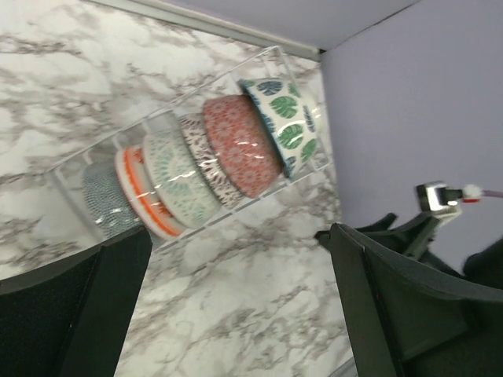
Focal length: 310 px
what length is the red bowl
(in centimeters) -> 10.1 centimetres
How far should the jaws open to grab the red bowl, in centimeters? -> 5.0 centimetres
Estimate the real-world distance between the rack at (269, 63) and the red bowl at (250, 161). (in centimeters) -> 41.6 centimetres
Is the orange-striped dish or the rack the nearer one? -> the orange-striped dish
